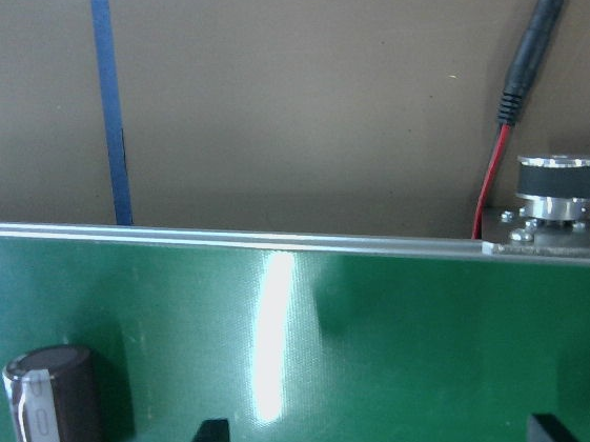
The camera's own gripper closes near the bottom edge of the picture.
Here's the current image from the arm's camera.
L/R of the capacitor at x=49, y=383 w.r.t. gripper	left
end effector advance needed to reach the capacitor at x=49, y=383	0.7 inches
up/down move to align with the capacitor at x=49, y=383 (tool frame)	up: 0.3 inches
